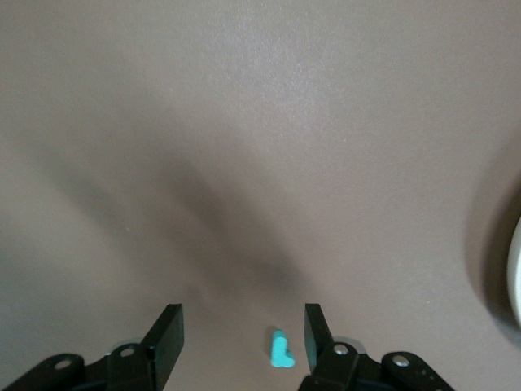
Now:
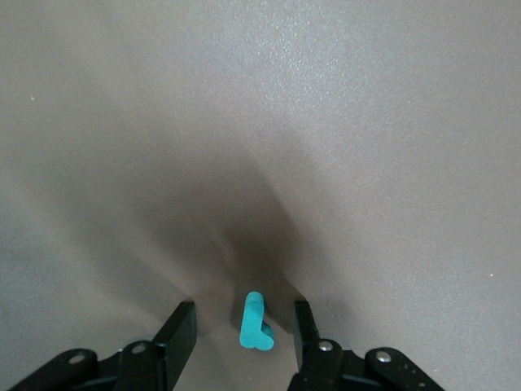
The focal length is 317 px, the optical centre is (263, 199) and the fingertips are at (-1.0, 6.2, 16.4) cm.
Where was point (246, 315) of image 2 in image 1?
[274, 346]
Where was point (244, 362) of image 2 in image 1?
[275, 376]
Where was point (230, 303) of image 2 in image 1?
[262, 339]
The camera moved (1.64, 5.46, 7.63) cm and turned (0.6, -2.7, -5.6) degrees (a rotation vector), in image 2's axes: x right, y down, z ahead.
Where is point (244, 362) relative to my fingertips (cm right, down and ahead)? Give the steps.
Match in image 1: (275, 376)
Lens distortion: small
Corrected for the turn = (275, 376) rotated by (-0.6, 2.7, 5.6) degrees = (272, 382)
Shift in x = 272 - 244 = 28 px
Pixels from centre = 272 - 263 = 9 px
Depth = (focal length * move right - pixels from centre * move ahead) / shift = (317 * 1.64 - 9 * 7.63) / 28 = (519.88 - 68.67) / 28 = 451.21 / 28 = 16.1 cm
Right of the camera = (x - centre x) * depth / focal length = (244 - 263) * 16.1 / 317 = -1.0 cm
Down from the camera = (y - centre y) * depth / focal length = (362 - 199) * 16.1 / 317 = 8.3 cm
From the fingertips = (right, down, depth) - fingertips = (-1.0, 8.3, 16.1) - (-1.0, 6.2, 16.4) = (0.0, 2.1, -0.3) cm
Between the fingers? no
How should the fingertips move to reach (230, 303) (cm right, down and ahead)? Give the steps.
Match in image 1: (262, 339)
Lens distortion: small
Corrected for the turn = (262, 339) rotated by (-0.6, 2.7, 5.6) degrees = (263, 343)
Shift in y = 343 - 303 = 40 px
Pixels from centre = 343 - 199 = 144 px
Depth = (focal length * move down - pixels from centre * move ahead) / shift = (317 * 5.46 - 144 * 7.63) / 40 = (1730.82 - 1098.72) / 40 = 632.1 / 40 = 15.8 cm
Right of the camera = (x - centre x) * depth / focal length = (230 - 263) * 15.8 / 317 = -1.6 cm
Down from the camera = (y - centre y) * depth / focal length = (303 - 199) * 15.8 / 317 = 5.2 cm
From the fingertips = (right, down, depth) - fingertips = (-1.6, 5.2, 15.8) - (-1.0, 6.2, 16.4) = (-0.6, -1.0, -0.6) cm
Between the fingers? maybe
